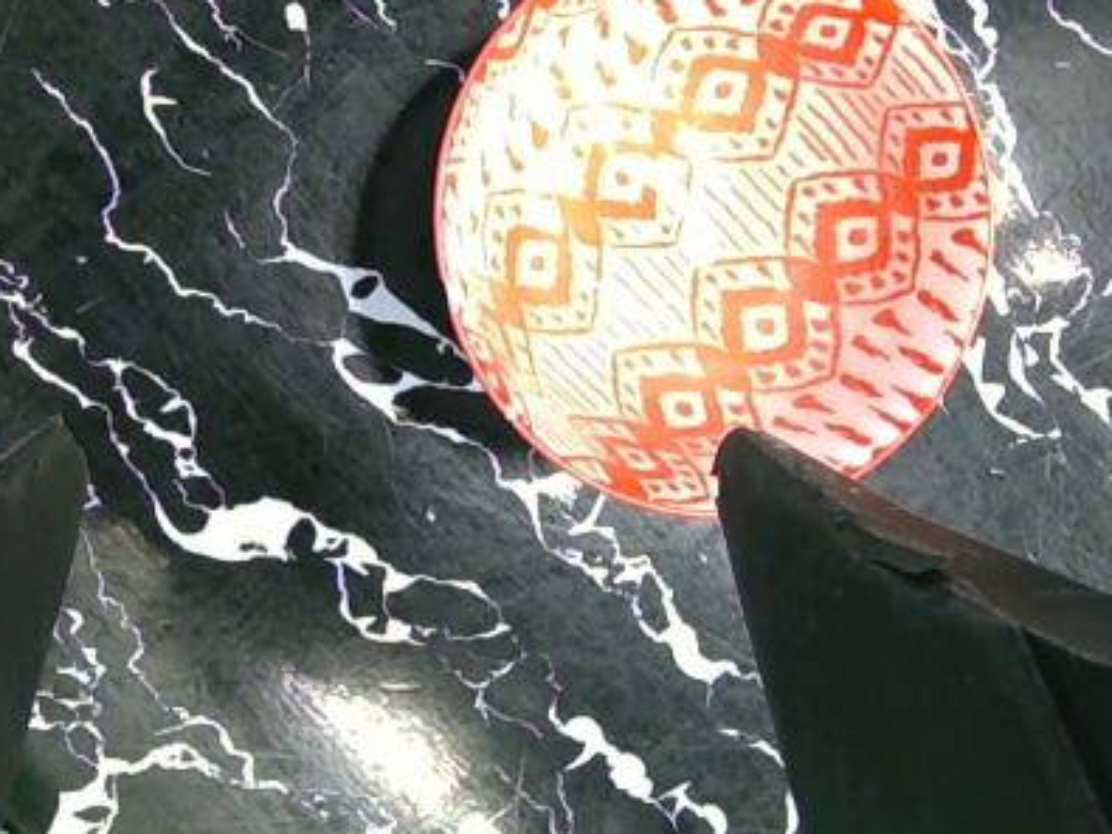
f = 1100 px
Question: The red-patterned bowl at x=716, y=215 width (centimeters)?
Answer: Just about 11.7 centimeters.

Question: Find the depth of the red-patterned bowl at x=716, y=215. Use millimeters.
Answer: Looks like 265 millimeters.

